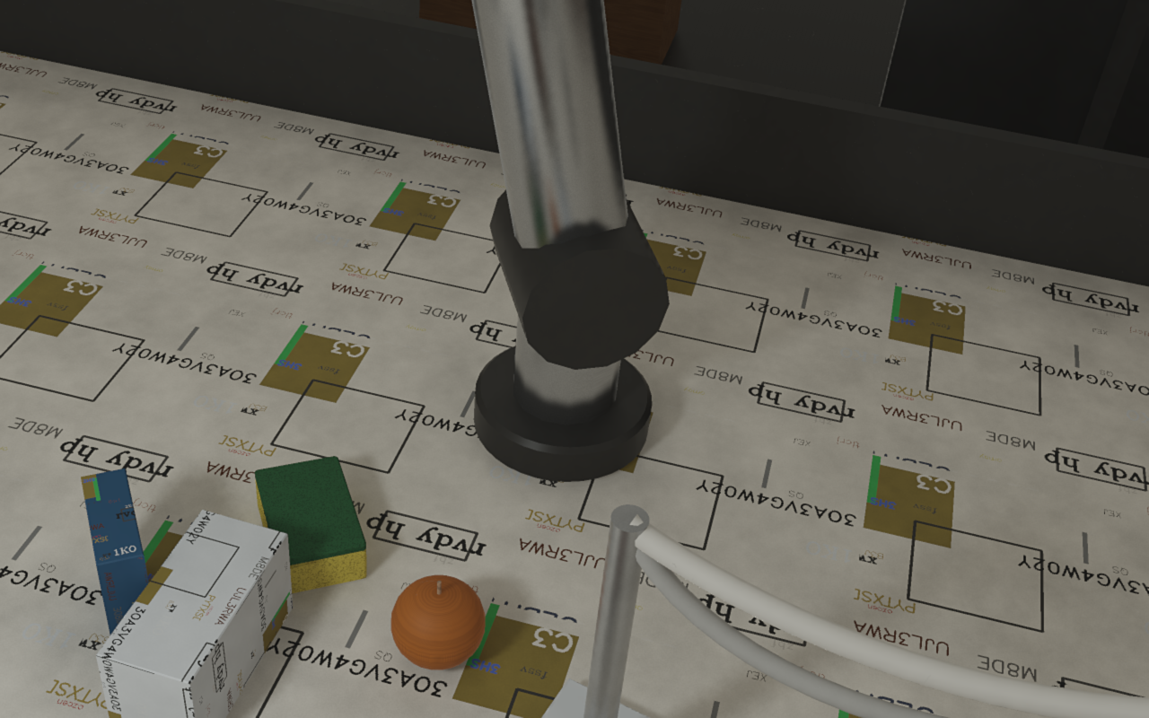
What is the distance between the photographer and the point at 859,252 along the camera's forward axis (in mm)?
1296

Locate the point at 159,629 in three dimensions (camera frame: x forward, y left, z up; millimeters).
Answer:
(804, 240, -156)

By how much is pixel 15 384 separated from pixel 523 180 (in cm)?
44.8

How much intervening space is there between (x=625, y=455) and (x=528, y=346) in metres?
0.113

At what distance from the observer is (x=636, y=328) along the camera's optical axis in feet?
3.145

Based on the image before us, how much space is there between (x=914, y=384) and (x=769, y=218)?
255 mm

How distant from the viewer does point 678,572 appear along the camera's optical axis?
26.99 inches

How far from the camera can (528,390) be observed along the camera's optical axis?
101.9cm

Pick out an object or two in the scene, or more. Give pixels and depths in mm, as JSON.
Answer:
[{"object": "sponge", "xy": [313, 521], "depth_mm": 929}]

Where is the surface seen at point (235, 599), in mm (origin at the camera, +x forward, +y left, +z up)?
(825, 201, -143)

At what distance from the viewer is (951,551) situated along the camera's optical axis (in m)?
1.004

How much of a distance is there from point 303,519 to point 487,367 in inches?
8.08

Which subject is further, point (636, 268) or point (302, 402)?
point (302, 402)

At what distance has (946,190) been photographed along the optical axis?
1284 millimetres

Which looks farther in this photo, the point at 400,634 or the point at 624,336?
the point at 624,336

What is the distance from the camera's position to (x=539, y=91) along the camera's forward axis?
843 mm

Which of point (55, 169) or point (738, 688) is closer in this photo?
point (738, 688)

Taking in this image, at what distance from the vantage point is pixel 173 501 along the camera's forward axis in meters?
0.981
